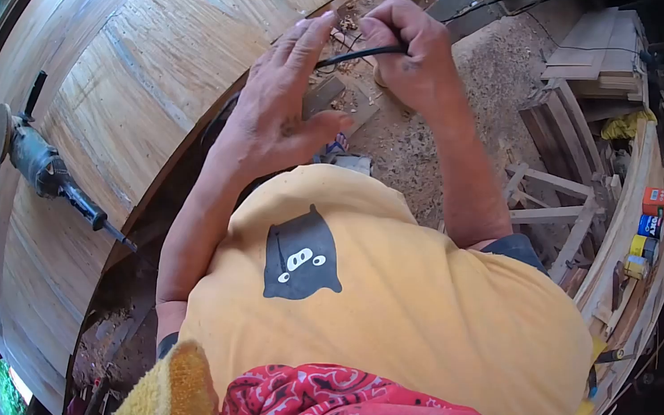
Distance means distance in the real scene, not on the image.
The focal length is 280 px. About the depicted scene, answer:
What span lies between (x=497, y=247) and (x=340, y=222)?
0.181 meters

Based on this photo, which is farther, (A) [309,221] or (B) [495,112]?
(B) [495,112]

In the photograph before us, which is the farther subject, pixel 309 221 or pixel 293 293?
pixel 309 221

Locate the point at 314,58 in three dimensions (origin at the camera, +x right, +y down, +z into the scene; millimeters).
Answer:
(-18, -126, 209)

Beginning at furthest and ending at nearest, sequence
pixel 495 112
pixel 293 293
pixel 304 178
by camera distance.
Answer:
pixel 495 112 → pixel 304 178 → pixel 293 293

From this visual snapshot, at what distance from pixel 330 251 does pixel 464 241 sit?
0.208 meters

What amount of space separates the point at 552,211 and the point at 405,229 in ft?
4.381

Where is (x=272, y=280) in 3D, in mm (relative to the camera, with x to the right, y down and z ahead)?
(-53, 64, 231)

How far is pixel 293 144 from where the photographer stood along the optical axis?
23.0cm

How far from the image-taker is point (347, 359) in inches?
5.79

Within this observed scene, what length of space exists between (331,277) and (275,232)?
0.327ft

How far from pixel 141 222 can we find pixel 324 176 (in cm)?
74.3

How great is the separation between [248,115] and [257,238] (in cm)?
13.2

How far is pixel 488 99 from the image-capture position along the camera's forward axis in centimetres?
142.0

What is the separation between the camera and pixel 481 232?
310 millimetres

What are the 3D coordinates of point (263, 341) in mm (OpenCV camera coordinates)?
(-49, 93, 171)

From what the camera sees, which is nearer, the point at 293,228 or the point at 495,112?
the point at 293,228

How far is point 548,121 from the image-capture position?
1.267 metres

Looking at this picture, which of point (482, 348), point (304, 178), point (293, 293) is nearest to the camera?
point (482, 348)

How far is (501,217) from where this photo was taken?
0.980 feet

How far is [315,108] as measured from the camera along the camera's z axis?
1.307 meters

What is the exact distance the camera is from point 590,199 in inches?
30.48

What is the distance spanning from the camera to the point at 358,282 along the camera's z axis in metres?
0.194
